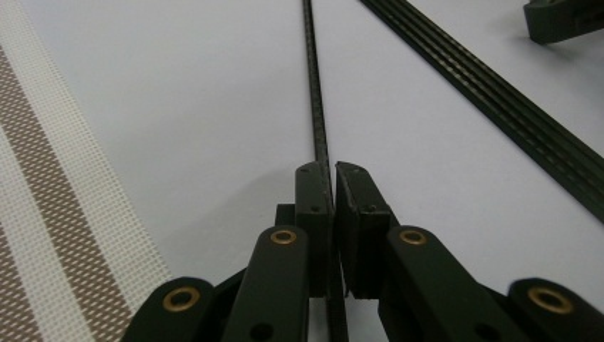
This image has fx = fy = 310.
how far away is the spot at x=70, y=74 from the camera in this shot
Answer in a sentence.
From the lens, the spot at x=70, y=74 is about 5.1 in away.
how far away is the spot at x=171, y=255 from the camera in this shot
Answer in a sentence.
From the lens, the spot at x=171, y=255 is about 4.0 in away.
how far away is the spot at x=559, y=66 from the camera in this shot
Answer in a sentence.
From the lens, the spot at x=559, y=66 is about 6.2 in away.
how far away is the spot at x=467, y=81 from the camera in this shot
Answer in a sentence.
From the lens, the spot at x=467, y=81 is about 5.7 in away.
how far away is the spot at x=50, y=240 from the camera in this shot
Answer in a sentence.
From the lens, the spot at x=50, y=240 is about 4.0 in away.
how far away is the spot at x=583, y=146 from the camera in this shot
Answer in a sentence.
From the lens, the spot at x=583, y=146 is about 5.2 in away.
